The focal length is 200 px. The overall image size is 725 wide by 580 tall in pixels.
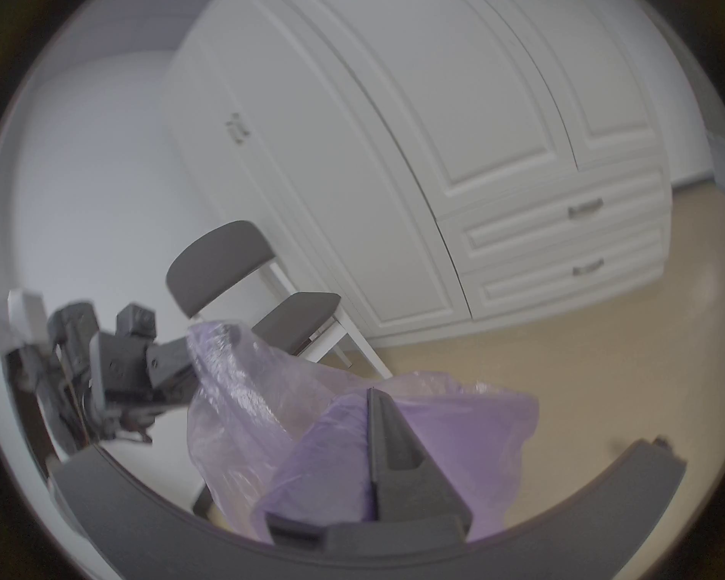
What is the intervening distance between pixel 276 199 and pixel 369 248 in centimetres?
36.7

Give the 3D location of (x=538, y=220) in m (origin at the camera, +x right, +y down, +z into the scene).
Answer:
(0.443, -0.175, 0.381)

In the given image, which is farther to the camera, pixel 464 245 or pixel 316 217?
pixel 316 217

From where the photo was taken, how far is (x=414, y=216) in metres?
0.502

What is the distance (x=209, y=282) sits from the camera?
56.9 centimetres

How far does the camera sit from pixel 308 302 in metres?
0.498

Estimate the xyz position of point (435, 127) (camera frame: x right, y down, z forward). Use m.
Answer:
(0.167, -0.372, 0.361)

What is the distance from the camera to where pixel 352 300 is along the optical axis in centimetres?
76.6

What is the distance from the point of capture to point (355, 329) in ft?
1.572

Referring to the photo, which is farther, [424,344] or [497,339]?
[424,344]

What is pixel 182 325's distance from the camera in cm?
68.4

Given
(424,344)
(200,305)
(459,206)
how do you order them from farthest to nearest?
(424,344)
(200,305)
(459,206)

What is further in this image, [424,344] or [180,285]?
[424,344]

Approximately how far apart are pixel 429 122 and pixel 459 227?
27.0 cm

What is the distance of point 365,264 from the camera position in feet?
2.124

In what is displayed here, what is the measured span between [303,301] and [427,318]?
43.2 cm

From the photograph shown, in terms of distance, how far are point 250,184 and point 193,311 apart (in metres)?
0.488

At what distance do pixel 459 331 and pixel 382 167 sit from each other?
1.968 feet

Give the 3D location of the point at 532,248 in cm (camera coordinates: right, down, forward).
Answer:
(45.4, -11.1, 42.4)

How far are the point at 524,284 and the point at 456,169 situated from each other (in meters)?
0.383

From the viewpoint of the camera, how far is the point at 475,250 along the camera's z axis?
493 mm

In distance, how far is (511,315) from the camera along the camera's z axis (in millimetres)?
565

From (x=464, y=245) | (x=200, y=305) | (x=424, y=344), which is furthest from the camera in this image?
(x=424, y=344)
